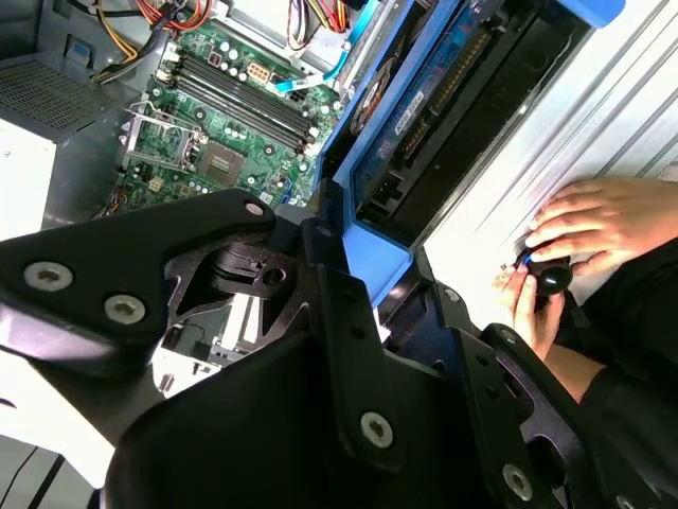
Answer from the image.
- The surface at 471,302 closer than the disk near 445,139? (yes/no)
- no
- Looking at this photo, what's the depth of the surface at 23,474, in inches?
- 47 in
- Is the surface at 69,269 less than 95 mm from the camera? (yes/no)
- yes
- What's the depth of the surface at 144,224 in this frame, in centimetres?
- 8 cm
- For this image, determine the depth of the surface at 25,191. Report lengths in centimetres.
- 30 cm
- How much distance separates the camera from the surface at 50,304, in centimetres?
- 6 cm
